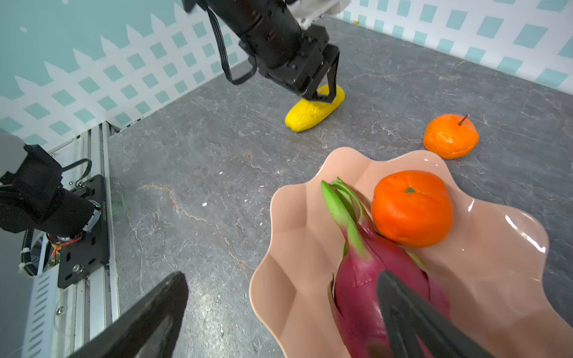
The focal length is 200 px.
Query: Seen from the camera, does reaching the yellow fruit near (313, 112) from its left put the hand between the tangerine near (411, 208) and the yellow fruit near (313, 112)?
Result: no
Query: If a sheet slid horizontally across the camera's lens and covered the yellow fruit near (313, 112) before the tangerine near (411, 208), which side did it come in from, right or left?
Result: left
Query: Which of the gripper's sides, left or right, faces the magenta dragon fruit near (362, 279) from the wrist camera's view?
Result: right
